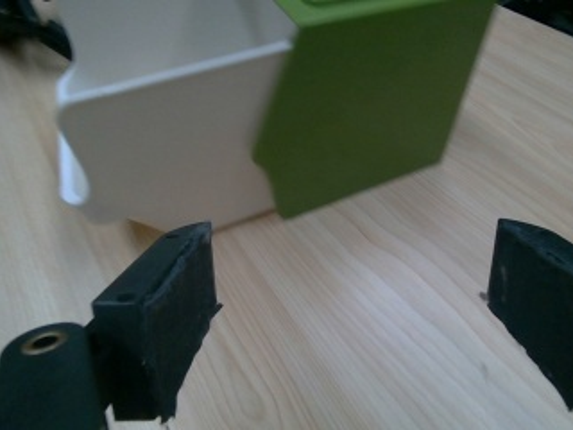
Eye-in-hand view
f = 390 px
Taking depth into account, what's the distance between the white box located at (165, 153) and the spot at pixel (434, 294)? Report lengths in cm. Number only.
16.7

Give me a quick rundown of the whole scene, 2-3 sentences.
A wrist-camera view shows two dark gripper fingers, one at the lower left and one at the right edge, over a light wood-grain surface. Beyond them is a white and green container-like object, cut off by the top of the frame. Some dark, unclear items show in the top corners.

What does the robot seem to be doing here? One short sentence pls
It seems to be positioning its open gripper near a container on a table, perhaps to grasp or move it.

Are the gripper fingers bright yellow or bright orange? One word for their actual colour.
Black

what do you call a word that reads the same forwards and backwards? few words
It's called a palindrome.

